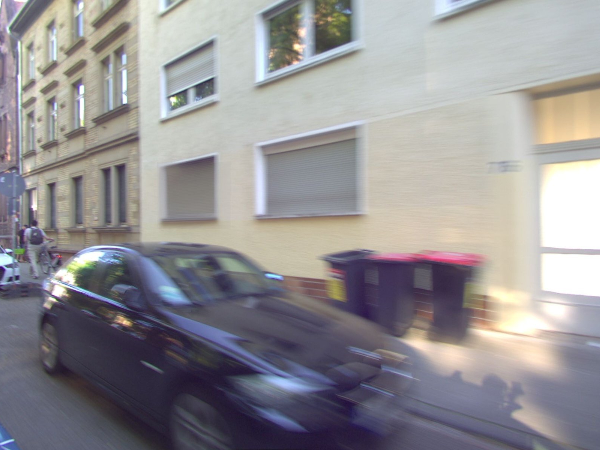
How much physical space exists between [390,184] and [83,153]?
11.9m

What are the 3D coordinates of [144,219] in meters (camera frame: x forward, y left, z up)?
(10.42, 4.45, 0.15)

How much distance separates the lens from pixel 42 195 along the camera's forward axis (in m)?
16.2

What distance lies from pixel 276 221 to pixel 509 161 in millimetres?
4008

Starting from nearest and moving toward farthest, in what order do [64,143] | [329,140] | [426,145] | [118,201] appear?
[426,145]
[329,140]
[118,201]
[64,143]

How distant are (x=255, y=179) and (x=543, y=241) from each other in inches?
196

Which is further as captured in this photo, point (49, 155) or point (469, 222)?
point (49, 155)

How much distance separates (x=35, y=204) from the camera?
16725mm

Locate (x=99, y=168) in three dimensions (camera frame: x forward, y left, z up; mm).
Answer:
(12325, 6847, 1872)

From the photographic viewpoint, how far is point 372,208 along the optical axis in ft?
20.1

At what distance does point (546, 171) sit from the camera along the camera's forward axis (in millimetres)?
5141

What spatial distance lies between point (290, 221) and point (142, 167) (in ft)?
18.7

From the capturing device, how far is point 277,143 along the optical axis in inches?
299

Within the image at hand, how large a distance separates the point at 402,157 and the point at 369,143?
621 mm

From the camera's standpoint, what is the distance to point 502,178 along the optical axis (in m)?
5.04

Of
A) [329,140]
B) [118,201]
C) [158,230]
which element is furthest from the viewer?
[118,201]

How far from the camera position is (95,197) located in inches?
491

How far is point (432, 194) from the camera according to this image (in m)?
5.56

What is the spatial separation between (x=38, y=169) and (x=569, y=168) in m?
19.2

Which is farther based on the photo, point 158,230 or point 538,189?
point 158,230

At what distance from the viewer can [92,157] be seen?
12.7 metres

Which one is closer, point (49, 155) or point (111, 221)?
point (111, 221)

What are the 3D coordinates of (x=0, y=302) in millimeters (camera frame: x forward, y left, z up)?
(7913, 6697, -1675)
